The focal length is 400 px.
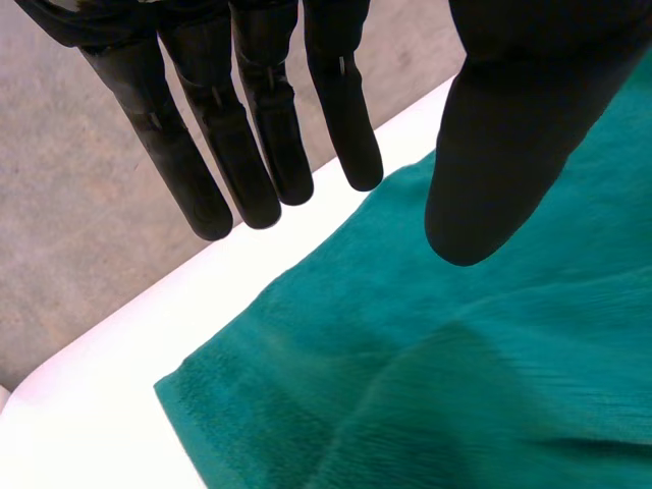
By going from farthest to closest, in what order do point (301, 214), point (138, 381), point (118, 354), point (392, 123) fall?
point (392, 123) → point (301, 214) → point (118, 354) → point (138, 381)

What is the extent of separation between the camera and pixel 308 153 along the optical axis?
65.4 cm

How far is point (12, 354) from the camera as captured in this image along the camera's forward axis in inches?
21.38

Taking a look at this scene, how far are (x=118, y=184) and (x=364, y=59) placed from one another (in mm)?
427

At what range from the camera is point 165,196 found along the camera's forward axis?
576mm

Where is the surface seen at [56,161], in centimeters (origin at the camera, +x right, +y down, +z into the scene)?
(-34.9, -11.2, 51.1)

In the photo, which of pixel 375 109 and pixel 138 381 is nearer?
pixel 138 381

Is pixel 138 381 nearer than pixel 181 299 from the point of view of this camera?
Yes

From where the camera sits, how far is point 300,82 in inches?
24.40

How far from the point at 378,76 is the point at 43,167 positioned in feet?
1.688

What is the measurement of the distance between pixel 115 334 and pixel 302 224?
277mm

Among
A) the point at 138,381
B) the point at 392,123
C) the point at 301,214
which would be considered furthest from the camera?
the point at 392,123

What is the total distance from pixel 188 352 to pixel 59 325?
0.309m

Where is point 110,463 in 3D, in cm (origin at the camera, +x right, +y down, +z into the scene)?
(-16.1, 16.0, 29.5)

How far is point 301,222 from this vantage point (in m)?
0.503

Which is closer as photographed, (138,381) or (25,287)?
(138,381)

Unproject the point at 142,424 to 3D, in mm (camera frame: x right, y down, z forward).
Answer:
(-147, 140, 316)

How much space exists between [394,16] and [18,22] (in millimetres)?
525

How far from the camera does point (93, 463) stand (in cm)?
30.6

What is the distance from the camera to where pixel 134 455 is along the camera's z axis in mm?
288

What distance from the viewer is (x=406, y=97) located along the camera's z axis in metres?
0.706

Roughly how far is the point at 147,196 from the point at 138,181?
23 millimetres

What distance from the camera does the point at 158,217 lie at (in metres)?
0.579
